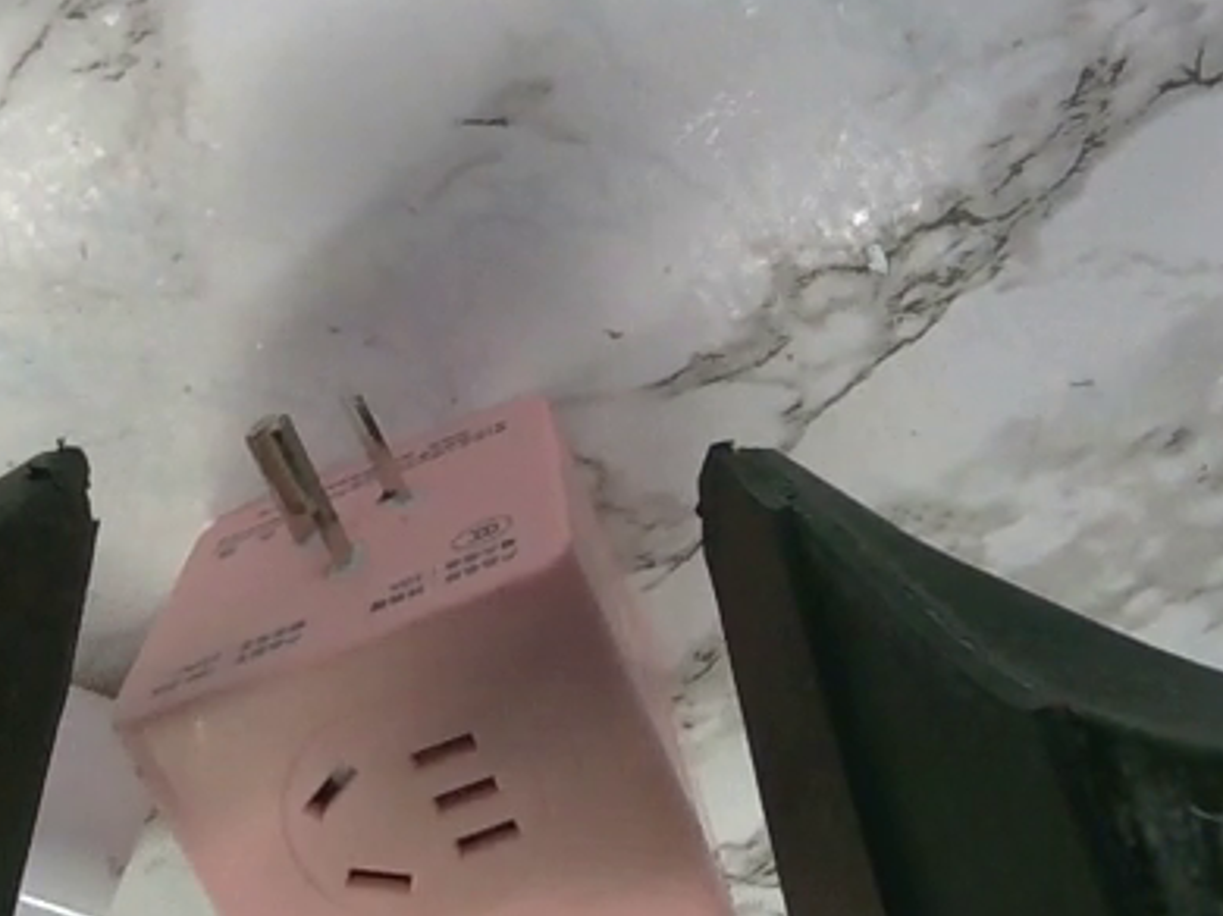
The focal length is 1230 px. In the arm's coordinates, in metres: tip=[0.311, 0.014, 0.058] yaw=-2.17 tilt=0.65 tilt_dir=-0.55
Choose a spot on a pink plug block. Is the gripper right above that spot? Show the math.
Pink plug block: at (399, 729)
Going straight down, the gripper lands at: (430, 385)
Gap right in the picture ≈ 0.000 m
Gap up in the picture ≈ -0.024 m
Picture right, in the arm's axes = (cos(yaw), sin(yaw)) = (cos(-2.17), sin(-2.17)) = (-0.564, -0.826)
Picture up, in the arm's axes = (-sin(yaw), cos(yaw)) = (0.826, -0.564)
Move = gap right · picture right + gap up · picture up = 0.000 · (-0.564, -0.826) + (-0.024) · (0.826, -0.564) = (-0.020, 0.014) m
Target = tip + move = (0.311, 0.014) + (-0.020, 0.014) = (0.291, 0.028) m
Distance to move = √((-0.020)² + 0.014²) = 0.024 m
Lined up (within 0.02 m)? 0.024 ≥ 0.02, so no
